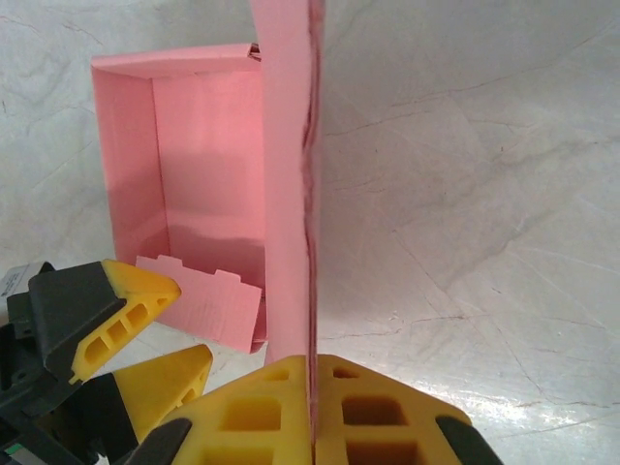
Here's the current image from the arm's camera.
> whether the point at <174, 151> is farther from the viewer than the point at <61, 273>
Yes
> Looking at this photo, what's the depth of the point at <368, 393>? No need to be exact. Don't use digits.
Three inches
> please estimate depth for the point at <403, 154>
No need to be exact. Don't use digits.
Eight inches
